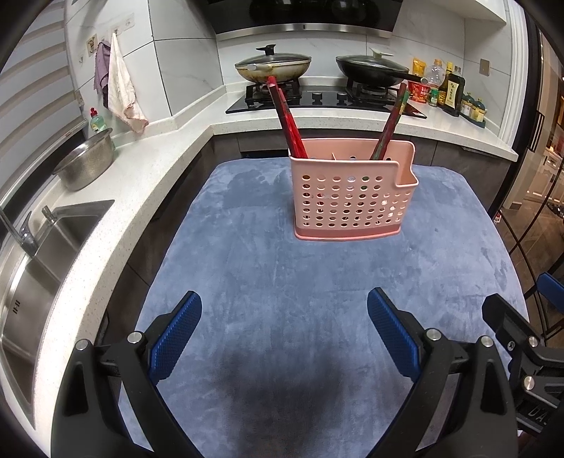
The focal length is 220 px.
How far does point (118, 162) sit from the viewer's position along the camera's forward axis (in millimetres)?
542

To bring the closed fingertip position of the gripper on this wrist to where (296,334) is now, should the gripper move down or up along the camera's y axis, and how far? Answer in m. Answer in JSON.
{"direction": "down", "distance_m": 0.097}

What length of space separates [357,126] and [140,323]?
0.73 meters

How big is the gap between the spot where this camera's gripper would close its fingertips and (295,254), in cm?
20.0

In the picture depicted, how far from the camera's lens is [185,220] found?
1.323ft

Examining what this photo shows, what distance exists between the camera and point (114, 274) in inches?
10.95

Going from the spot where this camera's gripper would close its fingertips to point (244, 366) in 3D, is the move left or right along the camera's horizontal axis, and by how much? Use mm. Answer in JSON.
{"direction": "left", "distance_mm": 47}

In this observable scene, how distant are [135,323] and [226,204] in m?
0.31

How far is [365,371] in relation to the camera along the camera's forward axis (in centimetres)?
20.4

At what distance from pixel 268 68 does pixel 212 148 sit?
0.36 metres

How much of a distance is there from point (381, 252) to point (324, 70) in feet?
3.48

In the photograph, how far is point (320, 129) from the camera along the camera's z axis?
2.040 ft

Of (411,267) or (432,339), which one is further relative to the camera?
(411,267)

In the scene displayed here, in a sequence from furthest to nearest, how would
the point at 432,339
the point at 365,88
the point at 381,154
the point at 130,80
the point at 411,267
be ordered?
the point at 365,88 > the point at 130,80 > the point at 411,267 > the point at 381,154 > the point at 432,339

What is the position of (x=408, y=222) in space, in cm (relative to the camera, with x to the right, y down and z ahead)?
(23.0, -1.1, 35.0)

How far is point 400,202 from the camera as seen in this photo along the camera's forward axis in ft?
0.94

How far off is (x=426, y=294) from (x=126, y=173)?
720 millimetres

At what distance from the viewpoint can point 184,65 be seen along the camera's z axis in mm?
604

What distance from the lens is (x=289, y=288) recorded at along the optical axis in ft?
0.96

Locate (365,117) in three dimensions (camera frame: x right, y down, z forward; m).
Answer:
(0.259, -0.351, 0.583)

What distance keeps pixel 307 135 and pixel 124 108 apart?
24.61 inches

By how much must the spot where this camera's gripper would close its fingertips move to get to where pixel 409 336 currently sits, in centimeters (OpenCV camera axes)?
(5.1, 0.9, -6.3)

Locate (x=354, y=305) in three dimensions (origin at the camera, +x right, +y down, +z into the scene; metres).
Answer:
(0.096, 0.103, 0.265)

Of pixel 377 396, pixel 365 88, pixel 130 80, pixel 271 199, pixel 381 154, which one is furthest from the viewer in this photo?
pixel 365 88

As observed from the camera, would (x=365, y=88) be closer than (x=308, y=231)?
No

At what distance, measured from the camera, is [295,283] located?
297 mm

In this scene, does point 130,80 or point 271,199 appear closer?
point 271,199
